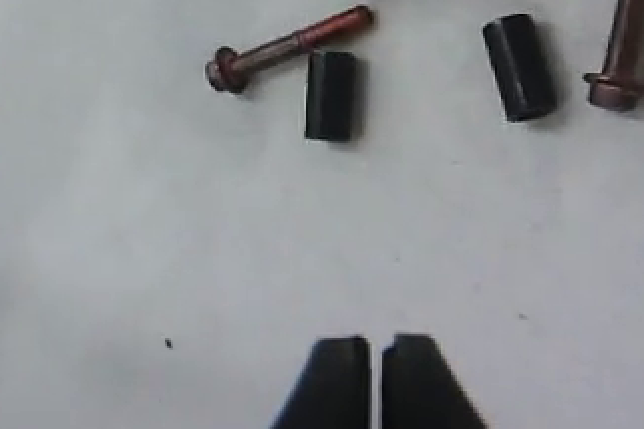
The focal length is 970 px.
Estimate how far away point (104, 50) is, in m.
0.444
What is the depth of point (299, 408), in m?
0.096
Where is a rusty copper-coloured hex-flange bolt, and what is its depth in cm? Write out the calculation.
Pixel: (229, 72)
Endpoints: (208, 76), (366, 29)
Size in pixels = √((366 − 208)² + (76 − 29)²) = 165 px
True size ≈ 6.7 cm
Distance from the camera = focal length × true size / size in pixels = 970 × 6.7 / 165 = 39.4 cm
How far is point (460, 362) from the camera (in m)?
0.341
